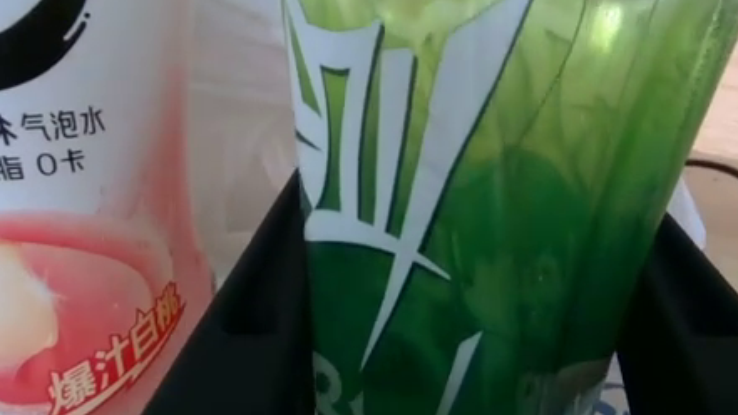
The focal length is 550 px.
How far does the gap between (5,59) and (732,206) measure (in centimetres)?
34.1

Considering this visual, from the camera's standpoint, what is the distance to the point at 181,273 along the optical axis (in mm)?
129

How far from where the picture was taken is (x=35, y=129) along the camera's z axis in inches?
3.62

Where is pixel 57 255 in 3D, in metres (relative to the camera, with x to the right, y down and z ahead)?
(-0.056, 0.009, 0.106)

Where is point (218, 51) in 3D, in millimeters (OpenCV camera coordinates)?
(-52, -55, 198)

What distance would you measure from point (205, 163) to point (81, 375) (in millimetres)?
106

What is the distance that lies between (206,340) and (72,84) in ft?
0.15

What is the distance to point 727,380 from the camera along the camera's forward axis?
6.8cm

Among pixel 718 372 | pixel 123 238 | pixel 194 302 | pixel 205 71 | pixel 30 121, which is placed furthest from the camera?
pixel 205 71

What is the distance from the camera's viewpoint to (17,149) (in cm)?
9.3

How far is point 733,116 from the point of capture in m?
0.36

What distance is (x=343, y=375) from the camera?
0.290 feet

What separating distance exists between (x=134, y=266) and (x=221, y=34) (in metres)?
0.11

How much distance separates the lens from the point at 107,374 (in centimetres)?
12.2

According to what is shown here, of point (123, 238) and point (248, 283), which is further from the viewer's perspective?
point (123, 238)

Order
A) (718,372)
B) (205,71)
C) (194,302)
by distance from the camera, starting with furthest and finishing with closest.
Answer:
(205,71) → (194,302) → (718,372)

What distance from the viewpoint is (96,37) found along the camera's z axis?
89 millimetres

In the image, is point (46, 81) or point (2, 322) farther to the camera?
point (2, 322)

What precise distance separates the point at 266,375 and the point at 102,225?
51 millimetres

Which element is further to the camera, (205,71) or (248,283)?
(205,71)

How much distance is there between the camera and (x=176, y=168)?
0.391 ft

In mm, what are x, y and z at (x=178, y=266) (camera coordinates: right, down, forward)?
(-42, 13, 128)
